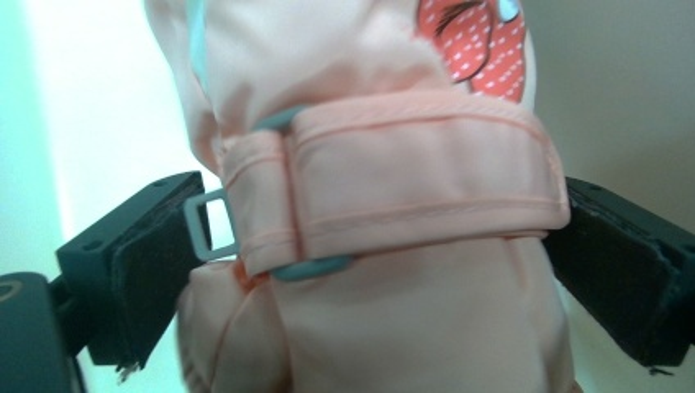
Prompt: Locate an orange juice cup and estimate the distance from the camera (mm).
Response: I don't see the orange juice cup anywhere in the frame.

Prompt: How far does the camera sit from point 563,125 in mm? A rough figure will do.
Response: That's 156 mm.

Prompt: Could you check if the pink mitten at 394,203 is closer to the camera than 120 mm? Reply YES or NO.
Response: YES

